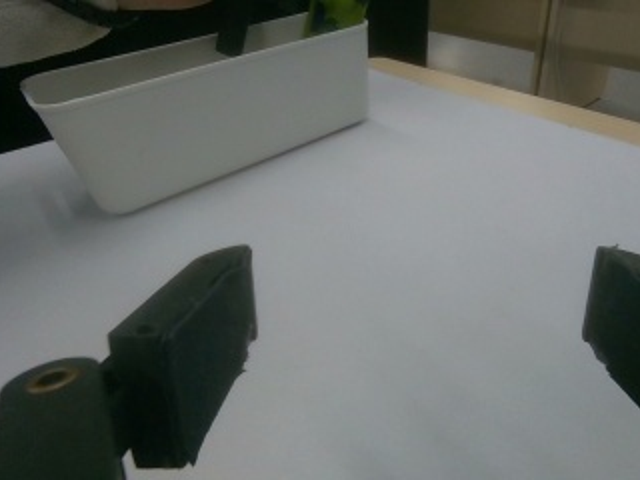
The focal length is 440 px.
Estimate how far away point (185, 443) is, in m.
0.065
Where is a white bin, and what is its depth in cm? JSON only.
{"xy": [165, 115], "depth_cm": 32.3}
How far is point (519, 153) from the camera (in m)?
0.384
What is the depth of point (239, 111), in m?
0.357
